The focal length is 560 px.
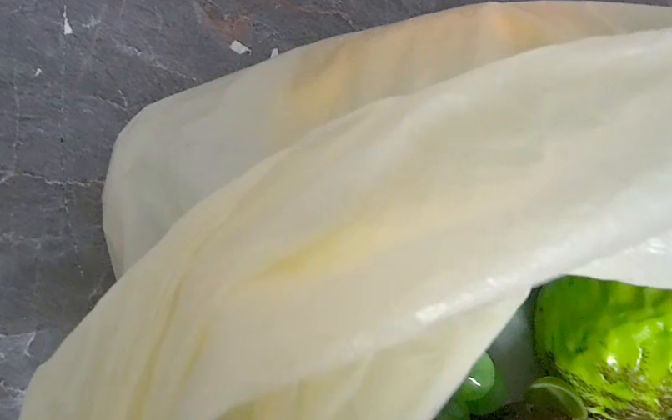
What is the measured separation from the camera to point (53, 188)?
158 millimetres

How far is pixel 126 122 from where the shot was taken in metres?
0.172

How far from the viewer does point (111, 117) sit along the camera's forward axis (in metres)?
0.169

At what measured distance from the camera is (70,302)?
0.519ft

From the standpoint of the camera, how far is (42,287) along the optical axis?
154 mm

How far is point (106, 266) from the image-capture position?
16.4 cm

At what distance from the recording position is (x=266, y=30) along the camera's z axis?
0.201m

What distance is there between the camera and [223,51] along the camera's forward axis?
0.192 m

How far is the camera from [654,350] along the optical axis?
0.196 m

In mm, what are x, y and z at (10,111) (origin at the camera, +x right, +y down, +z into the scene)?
(-97, -28, 153)

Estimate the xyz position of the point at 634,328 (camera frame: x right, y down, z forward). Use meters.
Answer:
(0.092, 0.034, 0.195)
